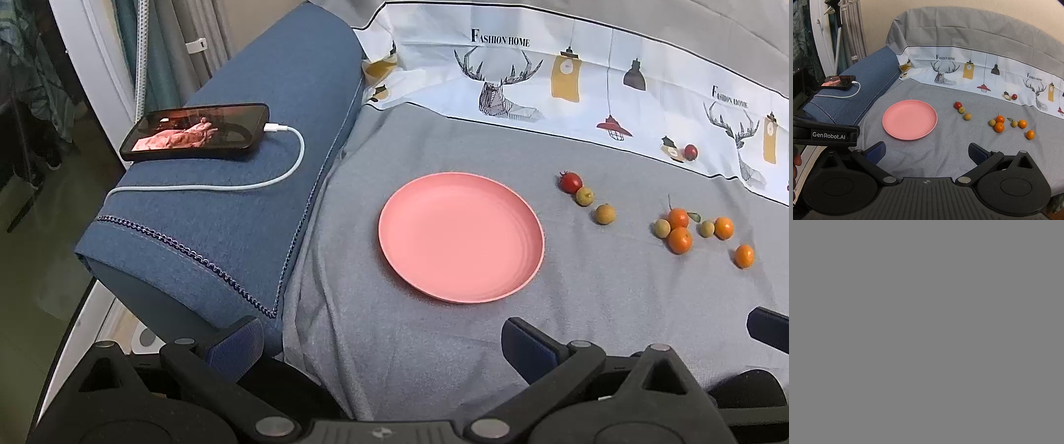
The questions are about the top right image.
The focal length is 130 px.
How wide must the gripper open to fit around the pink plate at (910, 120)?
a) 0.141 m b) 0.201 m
b) 0.201 m
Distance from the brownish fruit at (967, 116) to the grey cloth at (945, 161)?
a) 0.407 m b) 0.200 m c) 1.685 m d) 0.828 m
b) 0.200 m
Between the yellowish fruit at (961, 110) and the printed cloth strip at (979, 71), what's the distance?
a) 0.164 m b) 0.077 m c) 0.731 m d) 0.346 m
d) 0.346 m
